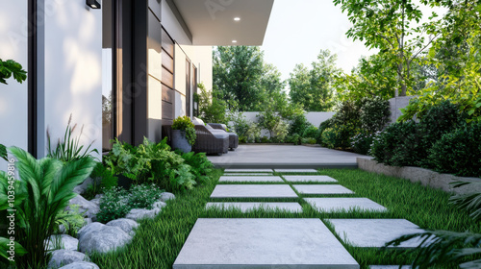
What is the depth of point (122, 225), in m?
1.86
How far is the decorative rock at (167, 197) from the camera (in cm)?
274.0
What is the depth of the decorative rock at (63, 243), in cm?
155.8
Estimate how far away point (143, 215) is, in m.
2.13
